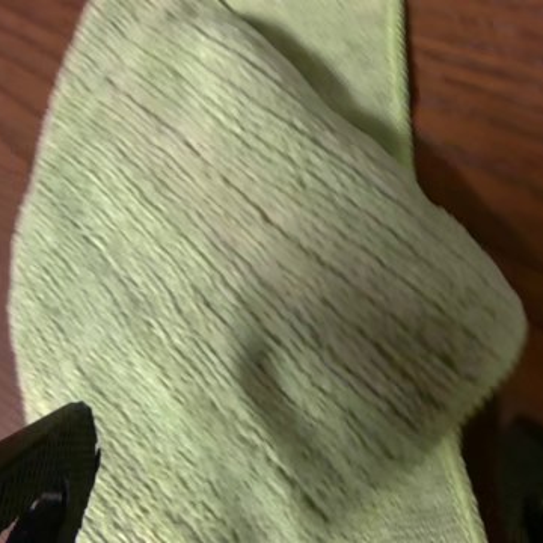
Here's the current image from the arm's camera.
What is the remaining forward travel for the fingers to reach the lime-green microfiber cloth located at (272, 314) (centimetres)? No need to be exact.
4
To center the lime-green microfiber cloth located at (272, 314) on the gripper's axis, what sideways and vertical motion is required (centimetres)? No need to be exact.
1 to the left, then 1 up
